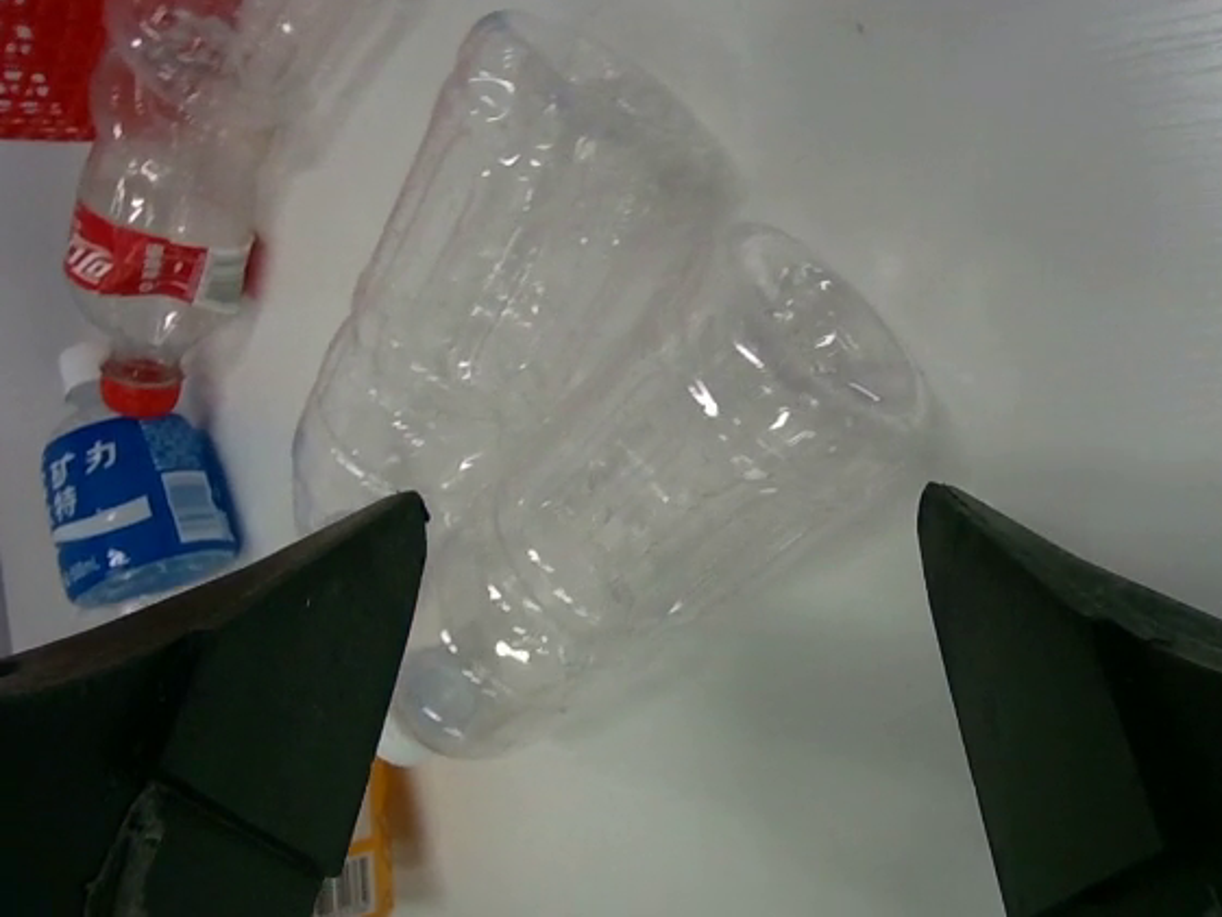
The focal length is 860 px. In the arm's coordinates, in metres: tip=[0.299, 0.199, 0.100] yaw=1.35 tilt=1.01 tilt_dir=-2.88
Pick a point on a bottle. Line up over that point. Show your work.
Bottle: pixel (142, 519)
Where the gripper would land: (866, 469)
Gap right in the image: about -0.308 m
Gap up in the image: about -0.033 m
Image right, in the arm's axes = (cos(yaw), sin(yaw)) = (cos(1.35), sin(1.35)) = (0.219, 0.976)
Image up, in the arm's axes = (-sin(yaw), cos(yaw)) = (-0.976, 0.219)
Move = gap right * image right + gap up * image up = -0.308 * (0.219, 0.976) + (-0.033) * (-0.976, 0.219) = (-0.035, -0.308) m
Target = tip + move = (0.299, 0.199) + (-0.035, -0.308) = (0.264, -0.109) m
Length of the move = sqrt((-0.035)^2 + (-0.308)^2) = 0.310 m
Already lined up (within 0.02 m)? 0.310 >= 0.02, so no
